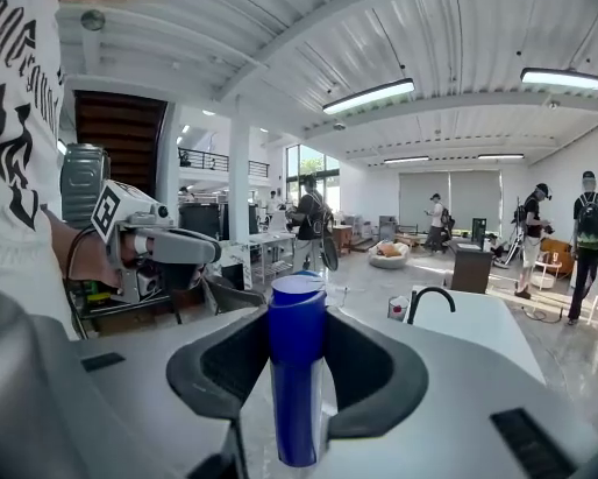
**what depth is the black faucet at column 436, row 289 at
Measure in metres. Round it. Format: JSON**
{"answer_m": 0.7}

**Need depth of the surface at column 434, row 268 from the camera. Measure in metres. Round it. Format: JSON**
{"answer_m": 3.3}

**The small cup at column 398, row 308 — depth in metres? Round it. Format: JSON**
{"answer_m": 1.7}

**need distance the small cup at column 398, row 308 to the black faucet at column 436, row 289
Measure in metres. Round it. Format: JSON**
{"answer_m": 1.1}

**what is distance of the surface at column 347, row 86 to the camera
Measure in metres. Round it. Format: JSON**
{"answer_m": 1.9}

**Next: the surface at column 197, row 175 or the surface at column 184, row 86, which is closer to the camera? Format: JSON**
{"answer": "surface at column 184, row 86"}

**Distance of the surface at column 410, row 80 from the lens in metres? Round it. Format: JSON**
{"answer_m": 1.2}

